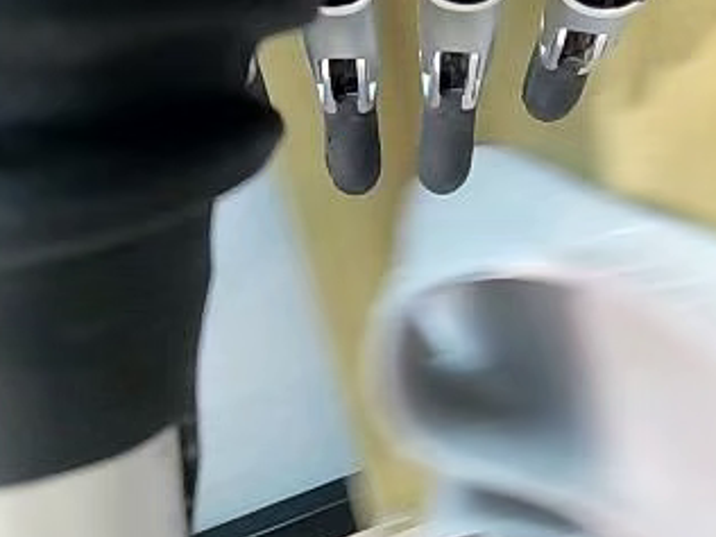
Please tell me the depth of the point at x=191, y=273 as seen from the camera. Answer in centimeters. 6 centimeters
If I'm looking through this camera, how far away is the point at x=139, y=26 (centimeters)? 4 centimeters
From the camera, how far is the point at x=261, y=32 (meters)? 0.06 meters
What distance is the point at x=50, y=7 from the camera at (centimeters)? 4 centimeters
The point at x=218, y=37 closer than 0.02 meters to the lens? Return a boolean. False
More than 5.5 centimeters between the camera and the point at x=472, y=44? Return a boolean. True
